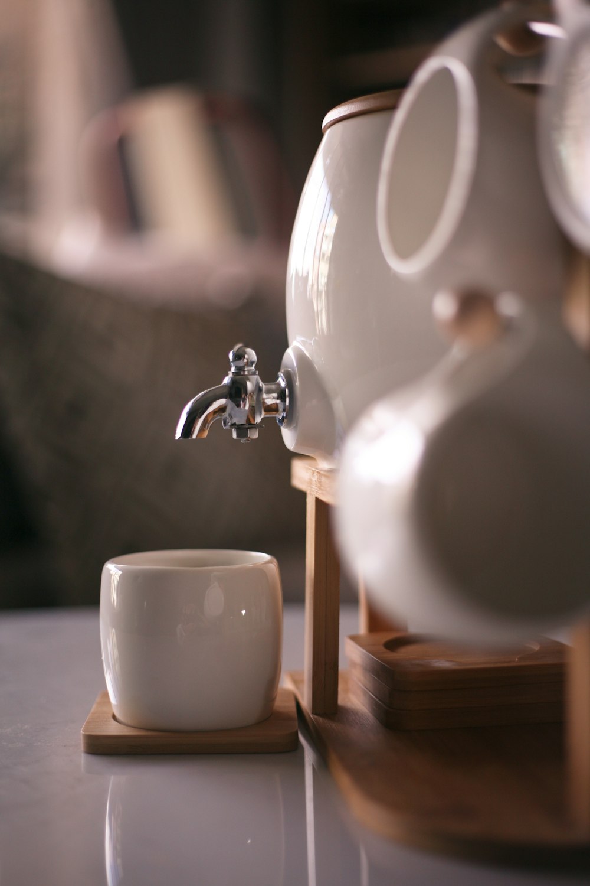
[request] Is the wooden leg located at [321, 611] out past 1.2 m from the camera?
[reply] No
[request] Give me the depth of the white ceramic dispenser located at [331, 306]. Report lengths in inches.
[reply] 22.9 in
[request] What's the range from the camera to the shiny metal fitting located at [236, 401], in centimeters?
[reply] 62.0 cm
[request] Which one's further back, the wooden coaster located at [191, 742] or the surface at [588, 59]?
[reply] The wooden coaster located at [191, 742]
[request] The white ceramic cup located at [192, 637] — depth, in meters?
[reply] 0.595 m
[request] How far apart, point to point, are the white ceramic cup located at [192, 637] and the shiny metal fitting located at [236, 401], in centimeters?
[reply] 10.9 cm
